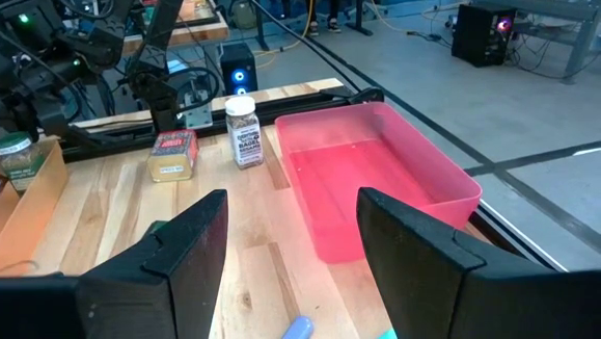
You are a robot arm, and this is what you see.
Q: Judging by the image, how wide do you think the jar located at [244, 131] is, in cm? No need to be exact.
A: 5 centimetres
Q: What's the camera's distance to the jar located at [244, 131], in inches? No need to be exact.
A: 21 inches
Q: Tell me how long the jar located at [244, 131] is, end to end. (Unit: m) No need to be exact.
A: 0.12 metres
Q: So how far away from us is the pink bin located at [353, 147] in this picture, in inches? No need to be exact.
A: 24 inches
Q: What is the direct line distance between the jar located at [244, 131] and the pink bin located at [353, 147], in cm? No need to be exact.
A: 21 centimetres
